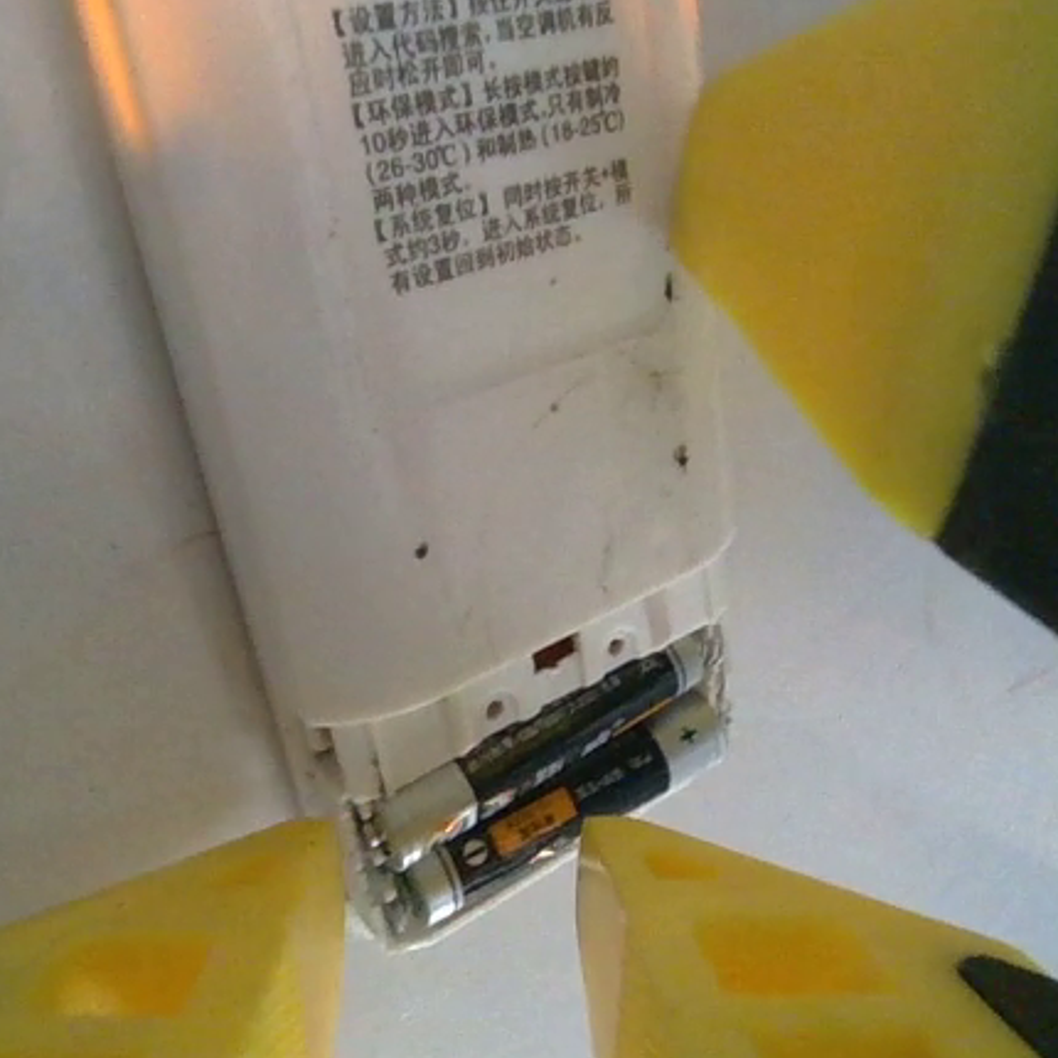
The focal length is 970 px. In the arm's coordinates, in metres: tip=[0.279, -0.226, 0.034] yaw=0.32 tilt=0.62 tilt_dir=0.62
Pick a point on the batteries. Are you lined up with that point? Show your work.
Batteries: pixel (554, 778)
Spot straight below the gripper: (437, 845)
Offset right in the picture ~ 0.015 m
Offset up in the picture ~ 0.001 m
Picture right, in the arm's axes = (cos(yaw), sin(yaw)) = (cos(0.32), sin(0.32)) = (0.949, 0.315)
Picture up, in the arm's axes = (-sin(yaw), cos(yaw)) = (-0.315, 0.949)
Move = offset right * picture right + offset up * picture up = 0.015 * (0.949, 0.315) + 0.001 * (-0.315, 0.949) = (0.014, 0.006) m
Target = tip + move = (0.279, -0.226) + (0.014, 0.006) = (0.293, -0.220) m
Length of the move = sqrt(0.014**2 + 0.006**2) = 0.015 m
Lined up (within 0.02 m)? 0.015 < 0.02, so yes
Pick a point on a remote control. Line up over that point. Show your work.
Remote control: pixel (444, 409)
Spot straight below the gripper: (437, 845)
Offset right in the picture ~ -0.001 m
Offset up in the picture ~ 0.045 m
Picture right, in the arm's axes = (cos(yaw), sin(yaw)) = (cos(0.32), sin(0.32)) = (0.949, 0.315)
Picture up, in the arm's axes = (-sin(yaw), cos(yaw)) = (-0.315, 0.949)
Move = offset right * picture right + offset up * picture up = -0.001 * (0.949, 0.315) + 0.045 * (-0.315, 0.949) = (-0.015, 0.042) m
Target = tip + move = (0.279, -0.226) + (-0.015, 0.042) = (0.264, -0.184) m
Length of the move = sqrt((-0.015)**2 + 0.042**2) = 0.045 m
Lined up already (within 0.02 m)? 0.045 >= 0.02, so no
